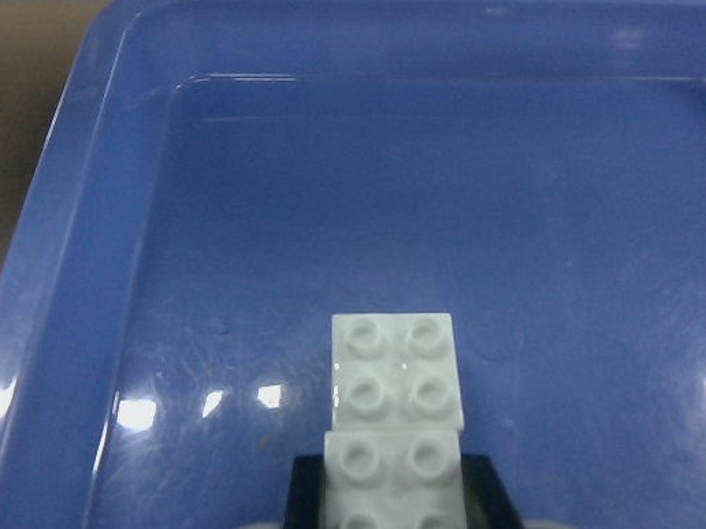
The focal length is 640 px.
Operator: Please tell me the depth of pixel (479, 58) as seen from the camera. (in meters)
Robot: Maybe 0.250m.
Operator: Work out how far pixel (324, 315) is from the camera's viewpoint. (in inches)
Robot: I'd say 7.6in.
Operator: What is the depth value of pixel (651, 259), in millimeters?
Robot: About 208mm from the camera.
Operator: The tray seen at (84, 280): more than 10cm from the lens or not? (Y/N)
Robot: Y.
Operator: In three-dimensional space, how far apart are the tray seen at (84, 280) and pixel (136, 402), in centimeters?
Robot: They're about 3.8cm apart.
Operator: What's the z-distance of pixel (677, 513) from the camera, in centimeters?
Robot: Maybe 16.3cm.
